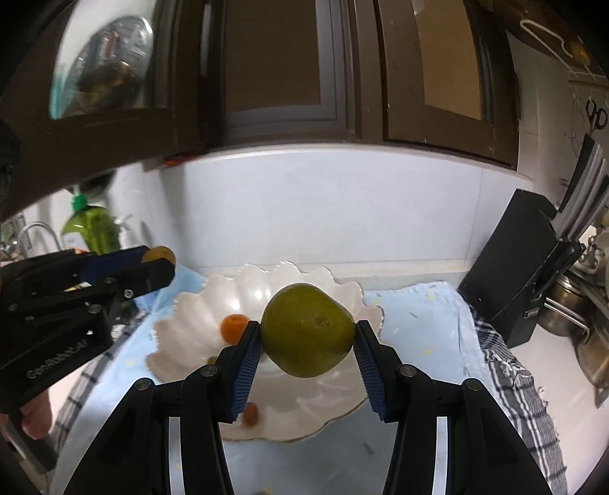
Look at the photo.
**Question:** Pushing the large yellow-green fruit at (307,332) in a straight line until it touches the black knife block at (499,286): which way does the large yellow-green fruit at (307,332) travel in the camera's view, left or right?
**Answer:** Right

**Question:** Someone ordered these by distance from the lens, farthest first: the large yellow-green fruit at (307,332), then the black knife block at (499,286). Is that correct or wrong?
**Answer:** Wrong

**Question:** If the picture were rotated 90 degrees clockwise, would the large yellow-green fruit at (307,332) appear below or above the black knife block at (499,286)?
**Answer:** Above

